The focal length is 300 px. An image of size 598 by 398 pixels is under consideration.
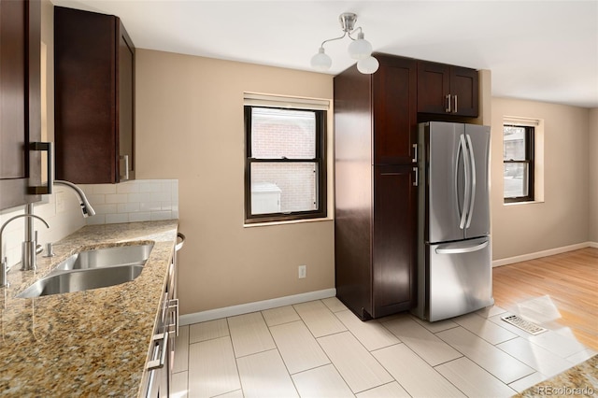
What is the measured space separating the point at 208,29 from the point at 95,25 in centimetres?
69

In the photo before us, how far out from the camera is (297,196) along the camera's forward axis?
10.4ft

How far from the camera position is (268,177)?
9.92 ft

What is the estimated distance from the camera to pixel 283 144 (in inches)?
121

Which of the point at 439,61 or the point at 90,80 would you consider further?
the point at 439,61

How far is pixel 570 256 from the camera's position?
182 inches

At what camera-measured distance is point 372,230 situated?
254 centimetres

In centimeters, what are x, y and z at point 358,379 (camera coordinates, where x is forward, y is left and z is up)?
(193, -38, -117)

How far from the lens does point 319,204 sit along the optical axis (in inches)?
128

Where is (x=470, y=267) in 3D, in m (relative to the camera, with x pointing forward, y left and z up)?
(2.73, -1.57, -0.63)

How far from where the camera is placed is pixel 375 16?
6.30 feet

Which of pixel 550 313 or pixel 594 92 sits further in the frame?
pixel 594 92

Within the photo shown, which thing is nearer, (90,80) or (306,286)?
(90,80)

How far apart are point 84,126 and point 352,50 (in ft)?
5.45

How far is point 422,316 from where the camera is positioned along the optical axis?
104 inches

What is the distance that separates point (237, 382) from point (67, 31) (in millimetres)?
2411

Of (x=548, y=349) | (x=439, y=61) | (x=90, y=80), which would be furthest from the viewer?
(x=439, y=61)

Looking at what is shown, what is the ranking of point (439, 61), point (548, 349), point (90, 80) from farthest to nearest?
point (439, 61)
point (548, 349)
point (90, 80)

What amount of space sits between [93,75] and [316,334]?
7.93 feet

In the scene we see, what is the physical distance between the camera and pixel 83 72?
5.94ft

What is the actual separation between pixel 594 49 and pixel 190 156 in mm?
3594

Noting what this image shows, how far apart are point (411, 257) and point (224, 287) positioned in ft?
5.67

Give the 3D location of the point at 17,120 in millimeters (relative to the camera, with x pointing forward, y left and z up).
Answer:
(779, 734, 203)
